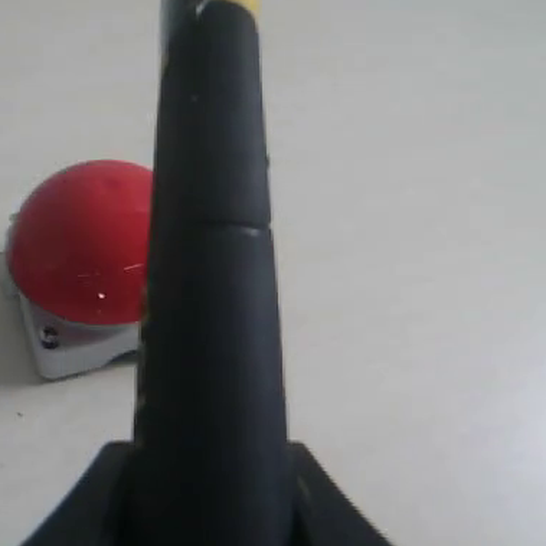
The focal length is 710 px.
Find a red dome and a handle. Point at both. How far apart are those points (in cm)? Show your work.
Red dome: at (82, 245), depth ≈ 29.9 cm
Handle: at (209, 245), depth ≈ 9.8 cm
Gap in the image plane ≈ 5.4 cm
Depth gap = 29.9 - 9.8 = 20.1 cm
Total distance = √(gap in the image plane² + depth gap²) = √(5.4² + 20.1²) = 20.8 cm
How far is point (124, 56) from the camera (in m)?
0.499
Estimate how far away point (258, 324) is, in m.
0.095
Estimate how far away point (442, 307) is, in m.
0.394
